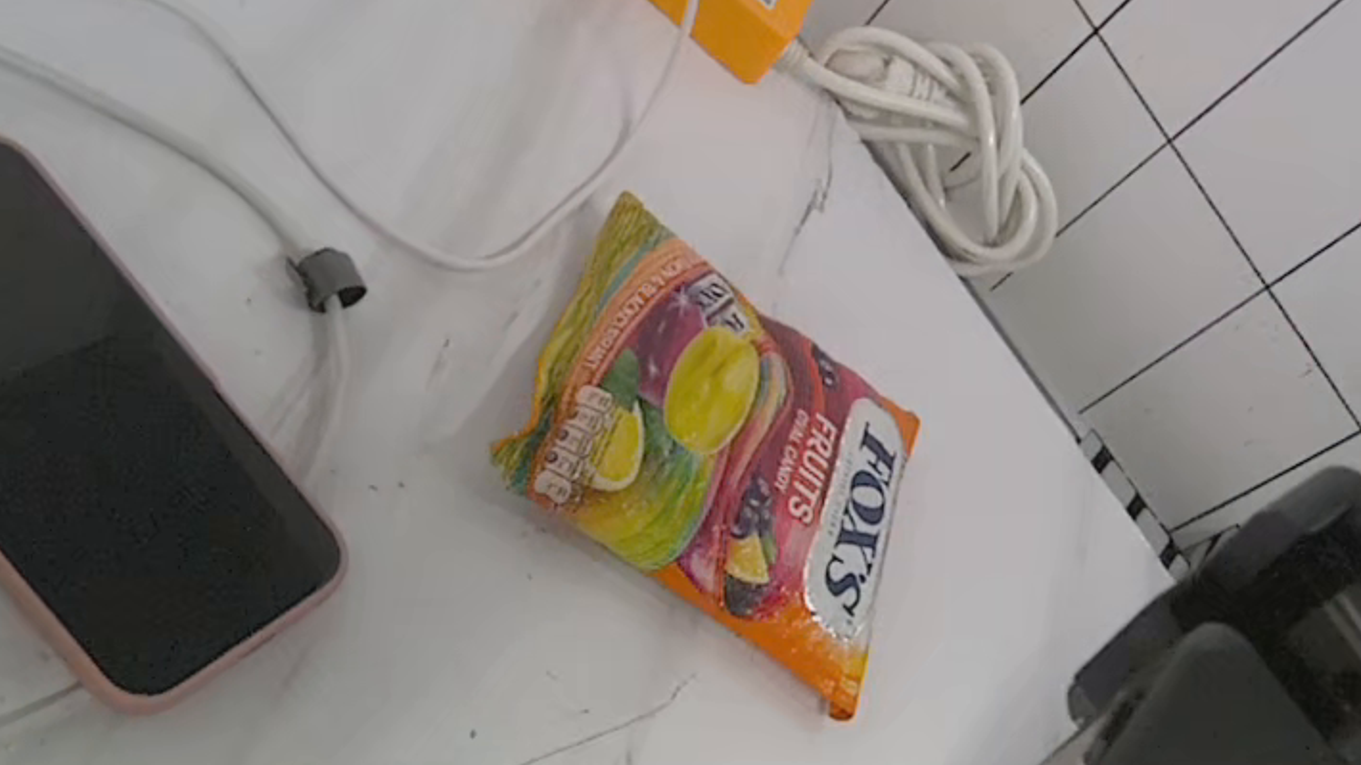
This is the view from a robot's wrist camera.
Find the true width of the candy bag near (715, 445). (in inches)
5.6 in
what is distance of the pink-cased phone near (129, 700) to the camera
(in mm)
321 mm
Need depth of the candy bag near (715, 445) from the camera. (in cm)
44.1 cm
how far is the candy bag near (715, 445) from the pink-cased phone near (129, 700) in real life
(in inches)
7.7 in
